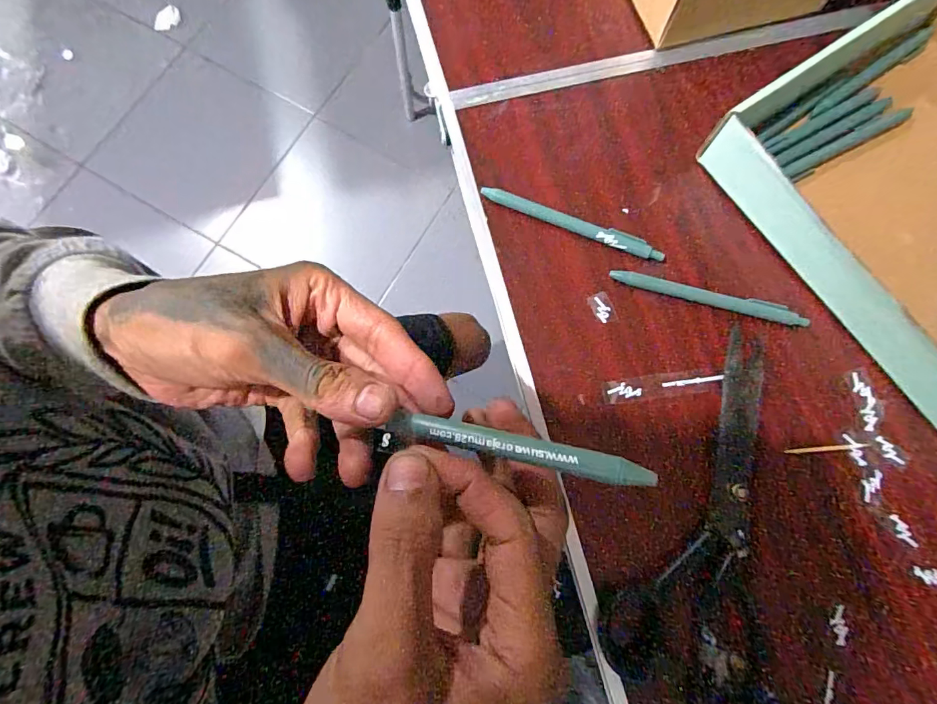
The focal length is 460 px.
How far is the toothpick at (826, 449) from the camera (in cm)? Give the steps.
Endpoints: (784, 452), (869, 446)
Real size ≈ 5.9 cm
Apparent size = √((869 − 784)² + (452 − 446)²) = 85 px
Distance = focal length × real size ÷ apparent size = 460 × 5.9 ÷ 85 = 31.9 cm
